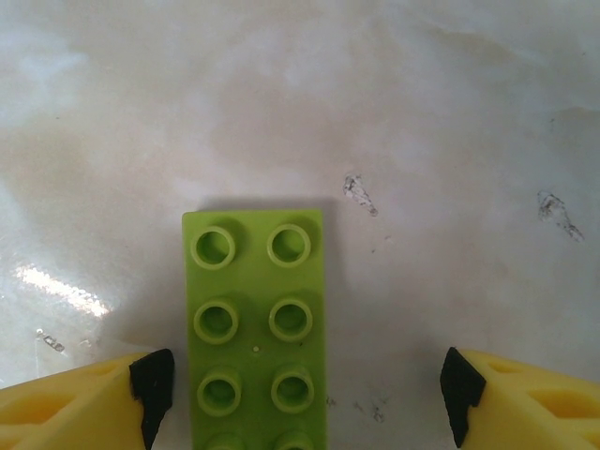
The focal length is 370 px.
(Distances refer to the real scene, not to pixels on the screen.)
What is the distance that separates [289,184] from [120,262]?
47mm

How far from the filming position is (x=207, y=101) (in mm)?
91

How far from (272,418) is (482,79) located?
0.097 metres

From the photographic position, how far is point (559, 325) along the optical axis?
3.80 inches

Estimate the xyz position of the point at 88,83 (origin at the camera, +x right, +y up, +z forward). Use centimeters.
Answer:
(-5.2, 3.6, 8.9)

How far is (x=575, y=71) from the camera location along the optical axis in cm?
9.3

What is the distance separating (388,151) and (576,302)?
64mm

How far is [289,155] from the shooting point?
0.301 ft

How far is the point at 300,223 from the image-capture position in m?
0.083

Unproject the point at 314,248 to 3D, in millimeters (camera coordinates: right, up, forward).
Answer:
(3, -5, 84)

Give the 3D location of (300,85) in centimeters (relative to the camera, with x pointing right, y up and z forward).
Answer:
(0.0, 3.5, 9.1)

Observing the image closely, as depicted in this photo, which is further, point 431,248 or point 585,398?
point 431,248

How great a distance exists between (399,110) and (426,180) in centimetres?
1.9

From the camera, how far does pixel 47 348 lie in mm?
92

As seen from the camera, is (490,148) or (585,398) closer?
(585,398)

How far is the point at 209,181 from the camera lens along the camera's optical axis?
92 mm

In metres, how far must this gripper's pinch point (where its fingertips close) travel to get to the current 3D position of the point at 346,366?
0.011

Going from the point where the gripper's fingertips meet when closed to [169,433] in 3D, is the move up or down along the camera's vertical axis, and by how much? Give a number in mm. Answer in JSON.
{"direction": "down", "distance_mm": 18}

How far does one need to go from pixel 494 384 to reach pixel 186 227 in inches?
2.80

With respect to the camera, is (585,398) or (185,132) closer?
(585,398)

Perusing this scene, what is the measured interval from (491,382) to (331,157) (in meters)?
0.060

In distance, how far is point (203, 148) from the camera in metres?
0.091

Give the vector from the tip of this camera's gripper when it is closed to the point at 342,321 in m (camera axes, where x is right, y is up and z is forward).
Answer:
(0.010, 0.012, 0.001)

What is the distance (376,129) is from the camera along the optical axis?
0.092 meters

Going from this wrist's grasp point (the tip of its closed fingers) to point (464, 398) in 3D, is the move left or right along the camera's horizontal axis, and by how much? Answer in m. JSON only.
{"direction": "right", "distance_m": 0.036}
